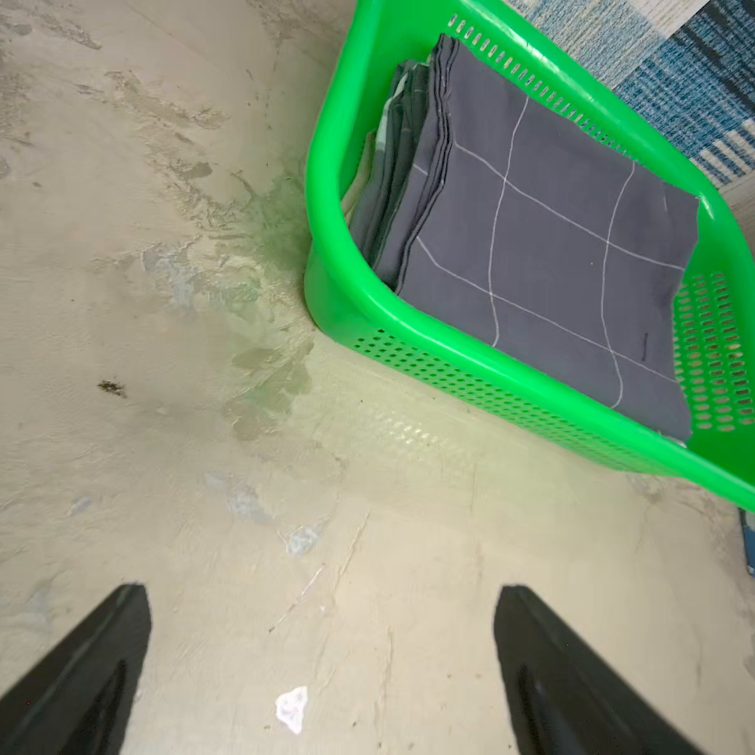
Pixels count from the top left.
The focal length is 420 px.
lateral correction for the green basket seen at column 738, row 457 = right
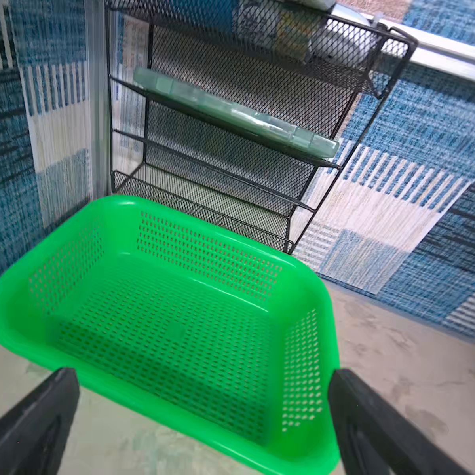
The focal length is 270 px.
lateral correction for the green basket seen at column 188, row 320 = left
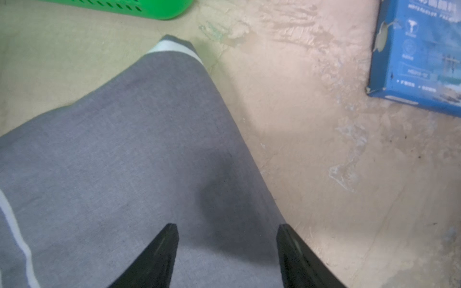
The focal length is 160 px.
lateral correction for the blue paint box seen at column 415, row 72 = right
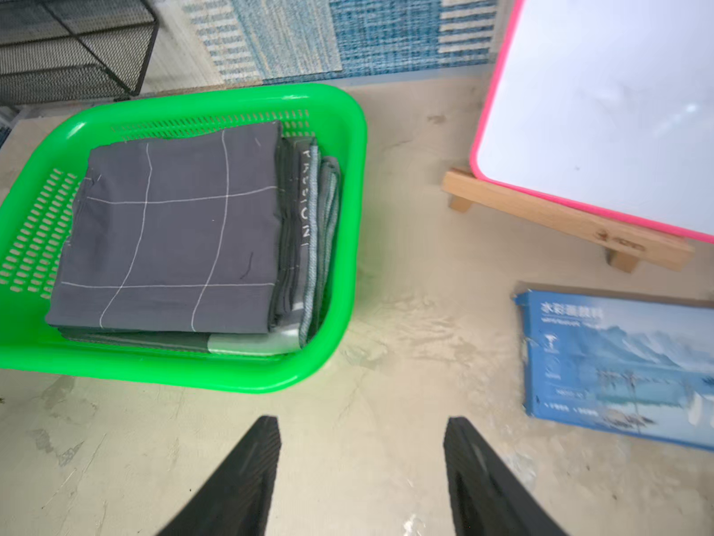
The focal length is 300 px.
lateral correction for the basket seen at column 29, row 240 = left
